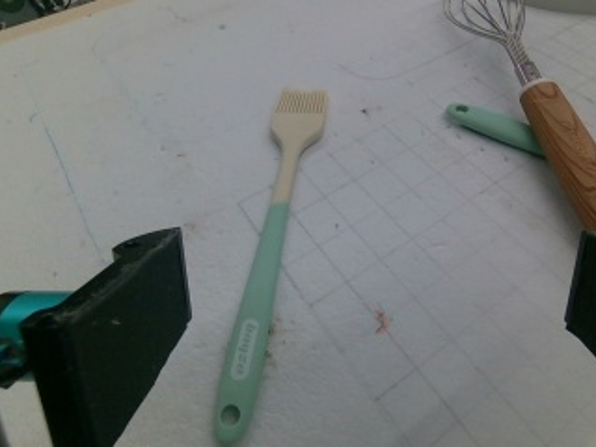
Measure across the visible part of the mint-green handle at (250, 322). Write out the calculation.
Physical size: about 1.4 cm
Edge pixels: (235, 319), (268, 326)
Size in the image = sqrt((268 - 235)^2 + (326 - 319)^2) = 34 px
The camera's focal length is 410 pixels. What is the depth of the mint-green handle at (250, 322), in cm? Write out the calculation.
Depth = focal length * physical size / size in the image = 410 * 1.4 / 34 = 16.9 cm
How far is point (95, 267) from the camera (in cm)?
19.4
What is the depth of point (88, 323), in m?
0.06
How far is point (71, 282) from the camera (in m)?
0.19
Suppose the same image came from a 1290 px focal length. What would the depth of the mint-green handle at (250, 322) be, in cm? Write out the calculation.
Depth = focal length * physical size / size in the image = 1290 * 1.4 / 34 = 53.1 cm
